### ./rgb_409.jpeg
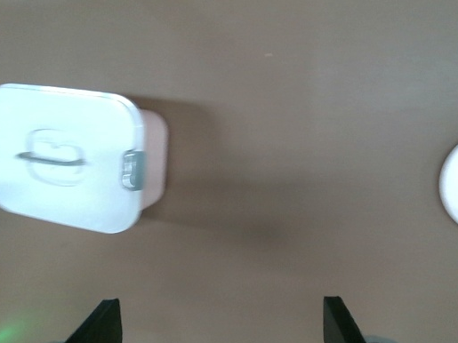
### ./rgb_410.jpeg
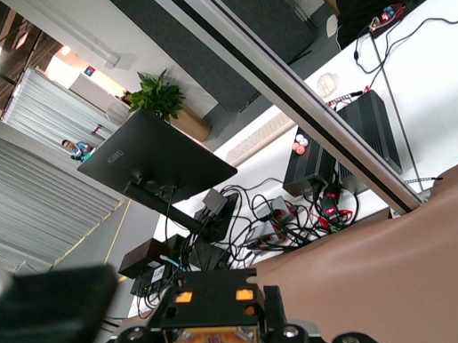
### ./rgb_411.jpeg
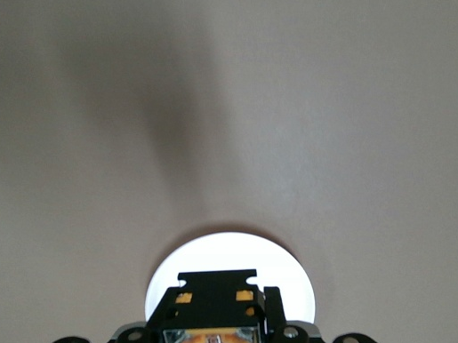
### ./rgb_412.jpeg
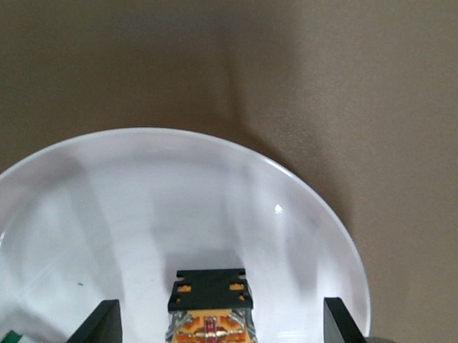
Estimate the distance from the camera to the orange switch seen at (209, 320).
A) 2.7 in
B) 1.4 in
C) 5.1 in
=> C) 5.1 in
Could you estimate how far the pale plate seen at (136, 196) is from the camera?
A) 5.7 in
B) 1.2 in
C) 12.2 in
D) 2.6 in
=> A) 5.7 in
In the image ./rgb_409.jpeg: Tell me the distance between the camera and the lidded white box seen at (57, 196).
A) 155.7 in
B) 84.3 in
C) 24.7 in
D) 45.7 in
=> C) 24.7 in
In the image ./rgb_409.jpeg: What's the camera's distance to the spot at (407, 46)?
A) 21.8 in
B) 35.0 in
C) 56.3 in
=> A) 21.8 in
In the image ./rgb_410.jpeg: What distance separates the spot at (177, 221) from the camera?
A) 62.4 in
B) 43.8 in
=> B) 43.8 in
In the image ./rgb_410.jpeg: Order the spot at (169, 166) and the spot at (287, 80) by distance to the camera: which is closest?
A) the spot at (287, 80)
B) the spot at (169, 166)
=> A) the spot at (287, 80)
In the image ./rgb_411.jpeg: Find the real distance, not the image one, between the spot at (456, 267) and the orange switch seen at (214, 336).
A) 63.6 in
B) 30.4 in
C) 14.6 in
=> C) 14.6 in
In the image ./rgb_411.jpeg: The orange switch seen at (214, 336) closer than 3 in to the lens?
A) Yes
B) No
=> B) No
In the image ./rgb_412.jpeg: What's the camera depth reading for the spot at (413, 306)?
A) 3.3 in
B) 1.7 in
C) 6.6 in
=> C) 6.6 in
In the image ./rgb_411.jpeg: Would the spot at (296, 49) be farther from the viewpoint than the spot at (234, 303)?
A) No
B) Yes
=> B) Yes
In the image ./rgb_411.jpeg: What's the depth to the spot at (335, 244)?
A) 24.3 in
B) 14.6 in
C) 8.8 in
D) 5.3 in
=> B) 14.6 in
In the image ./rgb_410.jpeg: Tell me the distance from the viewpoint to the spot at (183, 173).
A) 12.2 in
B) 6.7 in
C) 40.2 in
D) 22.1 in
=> C) 40.2 in
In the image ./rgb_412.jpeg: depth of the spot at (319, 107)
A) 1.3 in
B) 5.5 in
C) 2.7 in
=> B) 5.5 in
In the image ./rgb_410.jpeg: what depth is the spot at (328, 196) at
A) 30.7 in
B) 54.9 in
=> A) 30.7 in
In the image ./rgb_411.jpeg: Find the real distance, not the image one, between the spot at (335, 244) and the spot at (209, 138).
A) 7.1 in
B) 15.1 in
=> A) 7.1 in
